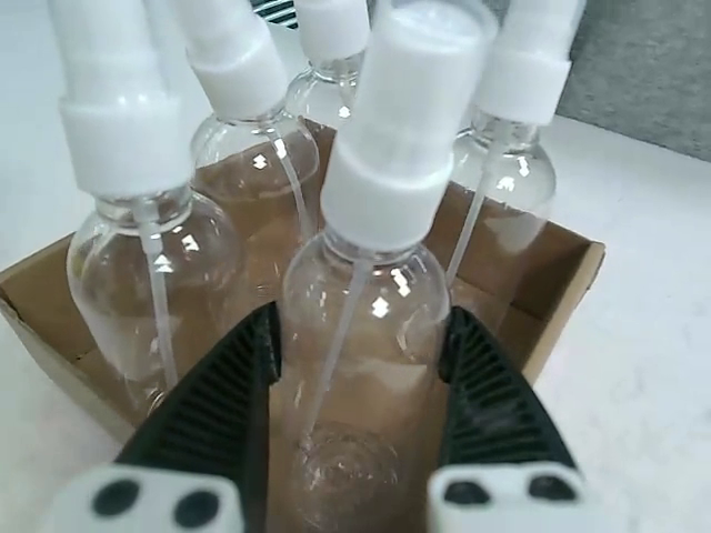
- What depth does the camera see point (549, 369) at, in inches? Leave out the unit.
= 8.6
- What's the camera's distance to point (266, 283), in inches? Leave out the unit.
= 9.4
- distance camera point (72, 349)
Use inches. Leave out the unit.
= 7.2
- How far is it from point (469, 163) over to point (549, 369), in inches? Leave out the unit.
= 4.4
